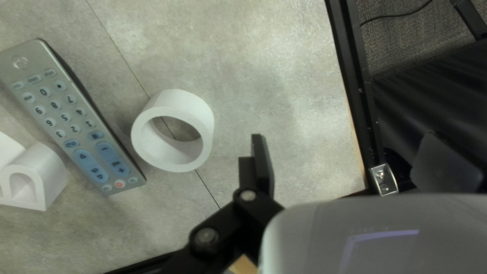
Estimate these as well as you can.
On which side should I place a label so it stays clear of the remote control, left or right?
A) left
B) right
=> B
If the camera panned right, would the remote control's distance from the centre of the view grow?
A) no
B) yes
=> B
